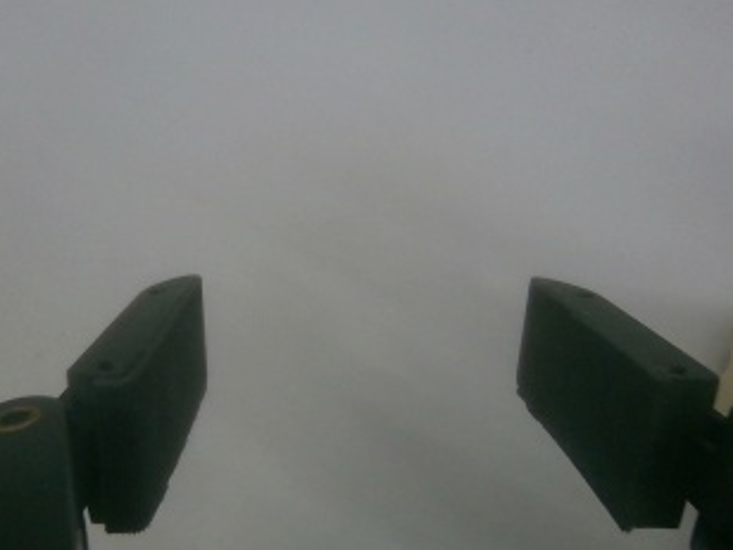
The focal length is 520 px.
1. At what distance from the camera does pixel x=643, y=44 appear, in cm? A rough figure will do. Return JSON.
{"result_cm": 25}
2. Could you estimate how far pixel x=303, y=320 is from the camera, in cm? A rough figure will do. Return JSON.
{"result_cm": 17}
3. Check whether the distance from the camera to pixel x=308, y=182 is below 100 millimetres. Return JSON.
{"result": false}
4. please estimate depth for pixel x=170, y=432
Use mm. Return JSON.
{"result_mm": 75}
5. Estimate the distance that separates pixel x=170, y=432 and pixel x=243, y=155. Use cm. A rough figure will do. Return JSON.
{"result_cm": 15}
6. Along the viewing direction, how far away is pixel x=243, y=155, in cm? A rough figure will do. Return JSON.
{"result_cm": 21}
